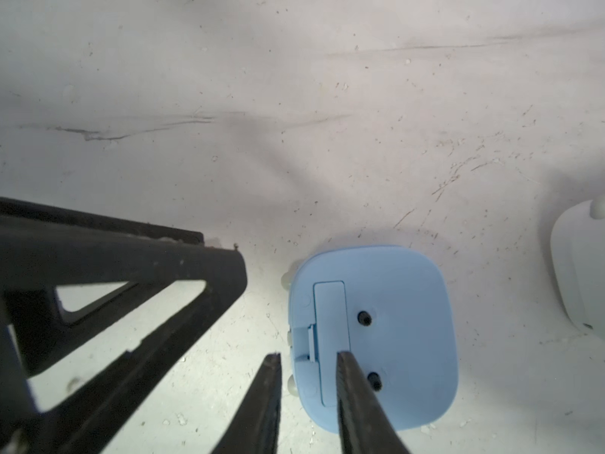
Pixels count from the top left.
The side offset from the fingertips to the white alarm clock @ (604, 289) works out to 0.170 meters to the right.
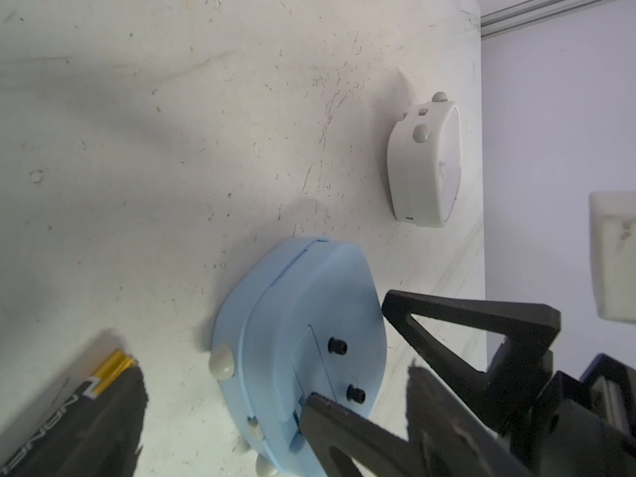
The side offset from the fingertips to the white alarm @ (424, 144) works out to 0.111 meters to the right.
